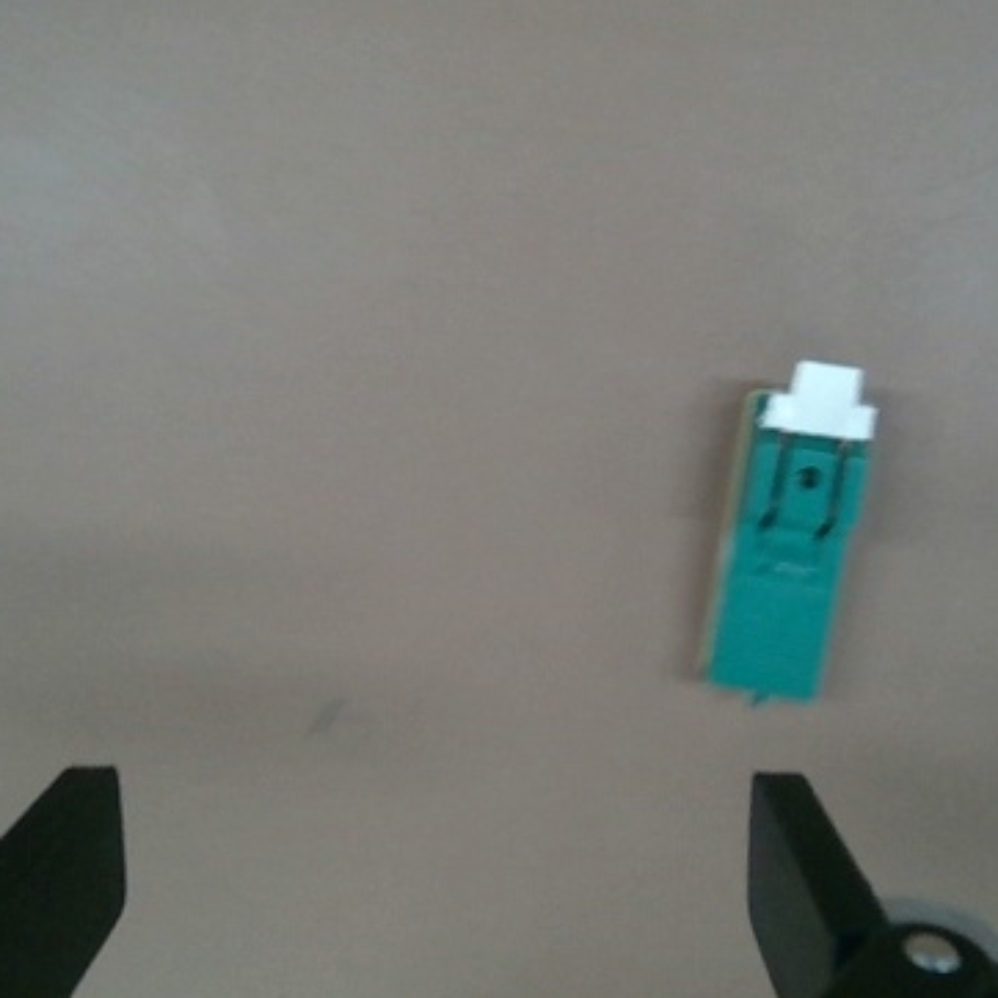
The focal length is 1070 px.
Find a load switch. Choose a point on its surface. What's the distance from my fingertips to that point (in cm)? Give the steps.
Where the fingertips would meet: pixel (435, 832), depth ≈ 16.4 cm
Load switch: pixel (798, 541), depth ≈ 41.9 cm
Forward = object depth − fingertip depth = 41.9 − 16.4 = 25.5 cm
Right of the fingertips ≈ 12.6 cm
Down from the fingertips ≈ -1.8 cm
Total distance = √(forward² + right² + down²) = √(25.5² + 12.6² + (-1.8)²) = 28.5 cm
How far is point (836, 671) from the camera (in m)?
0.453
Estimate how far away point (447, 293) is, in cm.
46.3
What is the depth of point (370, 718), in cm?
47.5
